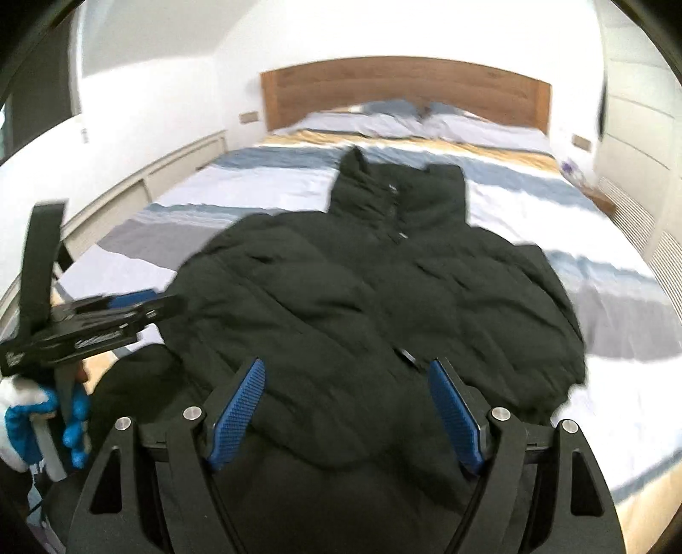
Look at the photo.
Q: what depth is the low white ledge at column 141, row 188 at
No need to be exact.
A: That's 1.18 metres.
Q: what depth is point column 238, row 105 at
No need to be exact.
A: That's 1.50 metres.
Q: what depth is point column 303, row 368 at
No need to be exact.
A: That's 0.21 metres.
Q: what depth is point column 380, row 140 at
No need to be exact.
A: That's 1.07 metres.
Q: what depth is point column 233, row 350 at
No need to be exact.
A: That's 0.22 metres.
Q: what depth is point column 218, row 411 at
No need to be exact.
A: That's 0.07 metres.
